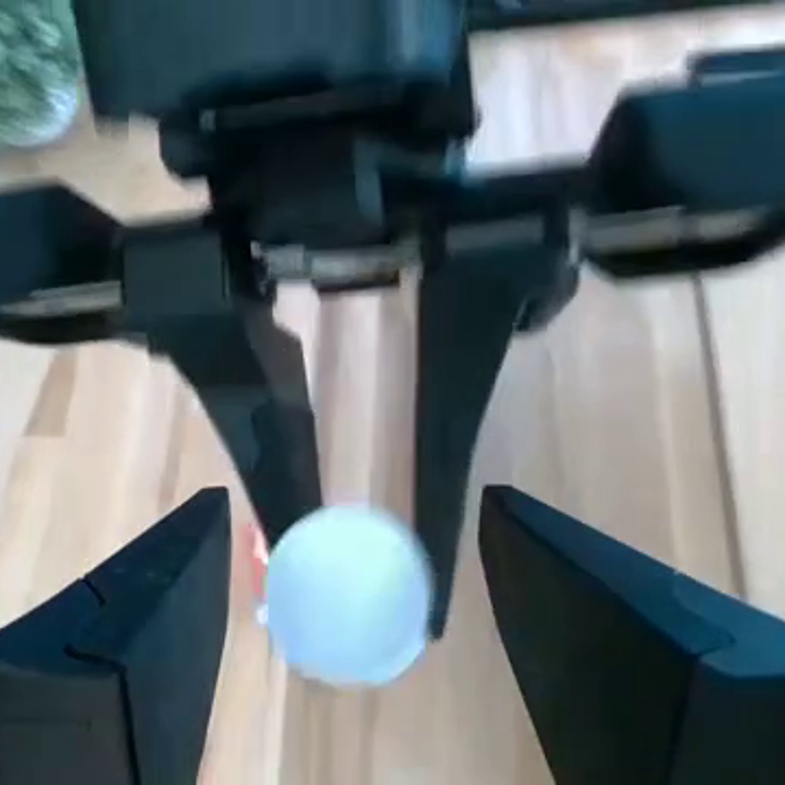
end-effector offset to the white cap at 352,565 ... Left: 0.1 inches, then down: 0.3 inches, then back: 0.1 inches
